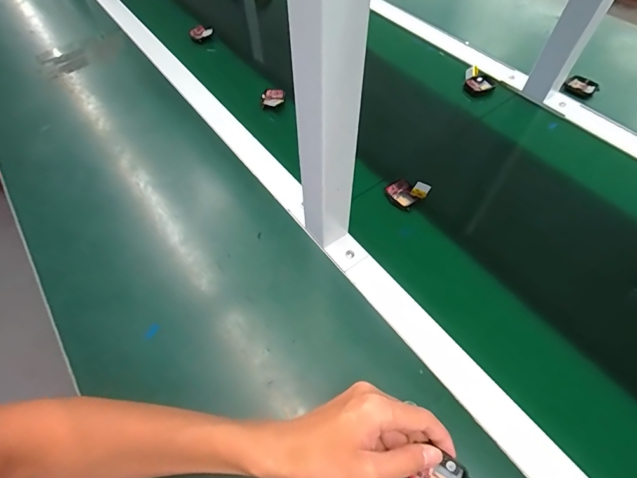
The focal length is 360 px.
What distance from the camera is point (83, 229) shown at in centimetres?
46.3

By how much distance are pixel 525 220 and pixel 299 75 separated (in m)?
0.74

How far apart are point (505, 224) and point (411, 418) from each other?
694 millimetres

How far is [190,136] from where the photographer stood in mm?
580

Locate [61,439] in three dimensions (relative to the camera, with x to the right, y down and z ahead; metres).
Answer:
(-0.202, 0.157, 0.280)

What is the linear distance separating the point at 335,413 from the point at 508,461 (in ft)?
0.56

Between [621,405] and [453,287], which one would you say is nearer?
[621,405]

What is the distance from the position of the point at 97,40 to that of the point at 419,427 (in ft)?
2.76

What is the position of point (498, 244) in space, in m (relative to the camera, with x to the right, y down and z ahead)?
(0.430, 0.013, 0.878)

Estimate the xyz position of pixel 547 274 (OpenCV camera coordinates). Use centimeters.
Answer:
(52.0, 8.1, 83.7)

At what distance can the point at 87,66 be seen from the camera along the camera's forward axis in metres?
0.66

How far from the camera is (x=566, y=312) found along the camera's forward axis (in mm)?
823

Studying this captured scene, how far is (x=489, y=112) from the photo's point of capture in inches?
23.34

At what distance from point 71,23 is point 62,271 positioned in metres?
0.86

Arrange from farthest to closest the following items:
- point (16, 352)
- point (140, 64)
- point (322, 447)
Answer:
1. point (16, 352)
2. point (140, 64)
3. point (322, 447)

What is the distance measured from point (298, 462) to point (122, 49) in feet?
2.39

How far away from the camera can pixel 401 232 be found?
0.49 m

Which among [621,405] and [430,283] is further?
[430,283]

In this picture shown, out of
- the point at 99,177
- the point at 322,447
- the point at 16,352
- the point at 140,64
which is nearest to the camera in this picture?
the point at 322,447

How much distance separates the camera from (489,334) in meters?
0.47

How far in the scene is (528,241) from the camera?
0.84m

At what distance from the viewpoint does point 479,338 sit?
1.539ft
